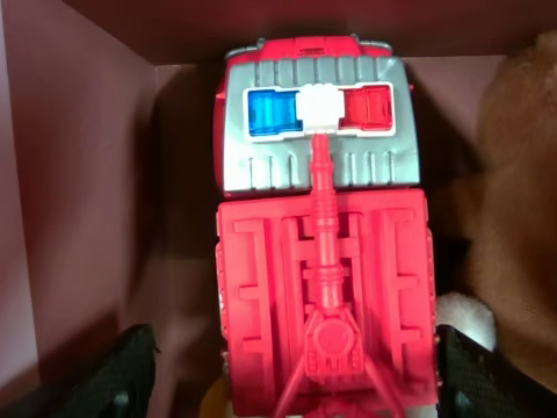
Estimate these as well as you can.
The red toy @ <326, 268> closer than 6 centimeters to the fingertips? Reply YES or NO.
YES
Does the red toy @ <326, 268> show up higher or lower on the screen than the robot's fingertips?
higher
